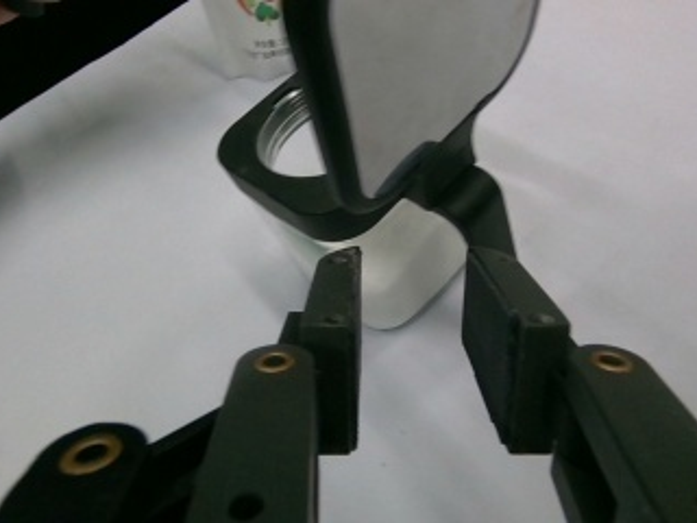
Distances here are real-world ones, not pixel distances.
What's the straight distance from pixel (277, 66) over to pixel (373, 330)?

23.2 centimeters

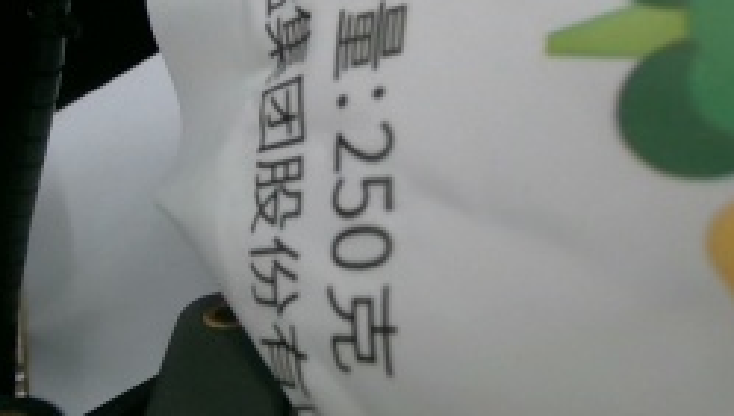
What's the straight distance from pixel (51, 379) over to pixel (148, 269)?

5.1 centimeters

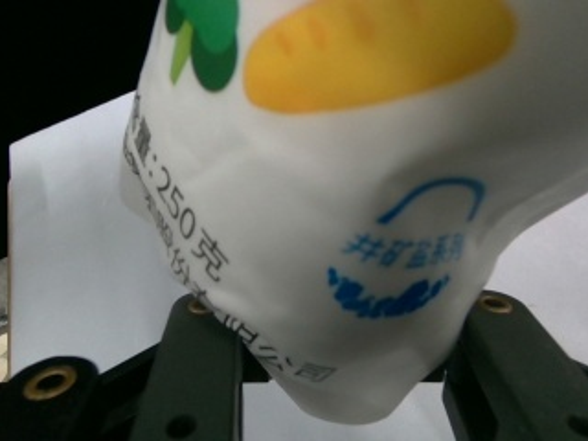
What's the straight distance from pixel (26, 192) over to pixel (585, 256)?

33.1 centimeters

